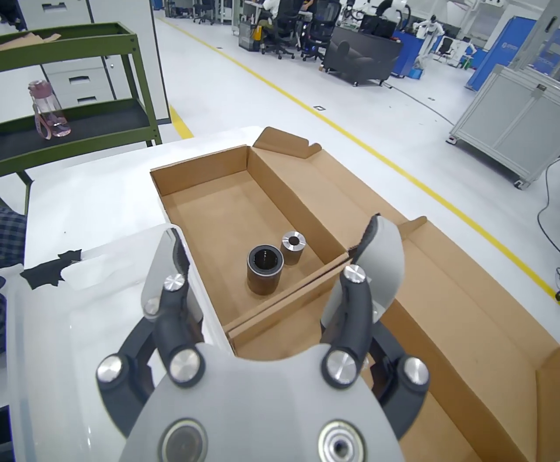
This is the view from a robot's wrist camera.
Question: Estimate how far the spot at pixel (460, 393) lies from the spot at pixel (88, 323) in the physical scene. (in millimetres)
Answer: 499 mm.

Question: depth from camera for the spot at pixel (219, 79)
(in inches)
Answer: 100.5 in.

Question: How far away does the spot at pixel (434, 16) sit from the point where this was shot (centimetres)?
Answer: 423.6 cm.

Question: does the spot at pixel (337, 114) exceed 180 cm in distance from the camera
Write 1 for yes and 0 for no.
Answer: 1

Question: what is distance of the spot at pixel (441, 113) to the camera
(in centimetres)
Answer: 302.3 cm.

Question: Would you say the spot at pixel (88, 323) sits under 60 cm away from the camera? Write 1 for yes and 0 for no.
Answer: 1

